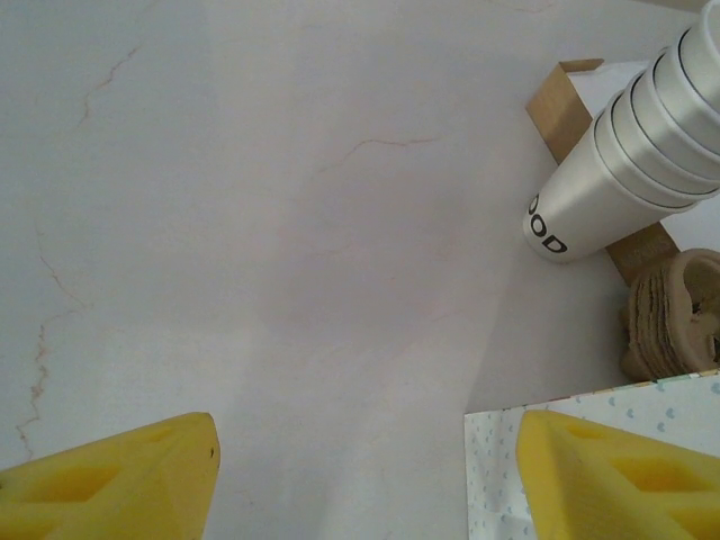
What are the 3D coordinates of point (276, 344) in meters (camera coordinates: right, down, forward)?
(-0.057, 0.051, 0.298)

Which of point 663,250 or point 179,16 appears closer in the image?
point 663,250

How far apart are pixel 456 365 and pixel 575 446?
25.2 centimetres

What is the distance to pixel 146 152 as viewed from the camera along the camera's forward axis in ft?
1.101

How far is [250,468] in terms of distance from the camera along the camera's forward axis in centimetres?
26.5

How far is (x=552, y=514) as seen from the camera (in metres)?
0.079

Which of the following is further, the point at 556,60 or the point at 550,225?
the point at 556,60

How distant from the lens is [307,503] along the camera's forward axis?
26.4 cm

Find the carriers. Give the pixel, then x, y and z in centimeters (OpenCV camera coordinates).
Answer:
(675, 322), at (20.5, 3.4, 28.5)

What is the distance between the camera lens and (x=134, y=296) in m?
0.291

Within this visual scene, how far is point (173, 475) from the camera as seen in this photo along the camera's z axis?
7.4cm

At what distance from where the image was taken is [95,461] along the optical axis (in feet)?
0.233

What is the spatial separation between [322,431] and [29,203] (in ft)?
0.830

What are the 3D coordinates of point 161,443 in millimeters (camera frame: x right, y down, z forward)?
(-34, 30, 76)

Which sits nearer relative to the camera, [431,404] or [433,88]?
[431,404]

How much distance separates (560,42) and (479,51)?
113 millimetres

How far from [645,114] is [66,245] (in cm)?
36.9

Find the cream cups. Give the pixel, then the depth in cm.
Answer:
[630,146], 26.1 cm

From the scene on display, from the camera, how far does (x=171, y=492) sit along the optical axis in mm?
74
